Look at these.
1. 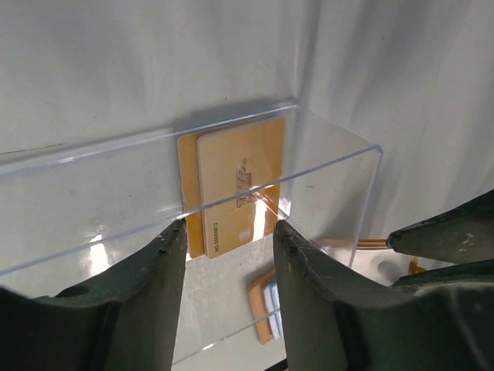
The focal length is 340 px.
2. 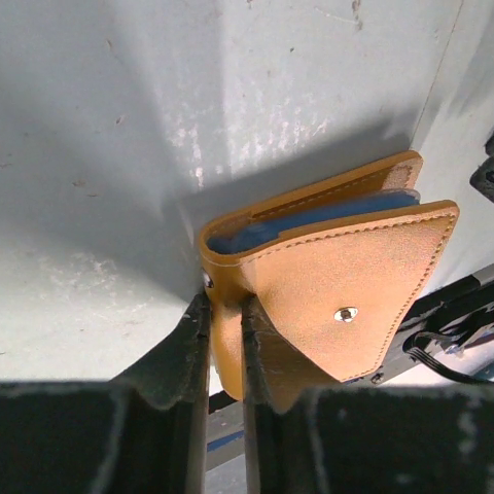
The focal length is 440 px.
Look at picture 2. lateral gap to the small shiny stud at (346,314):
Right: 4cm.
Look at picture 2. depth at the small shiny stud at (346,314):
15cm.
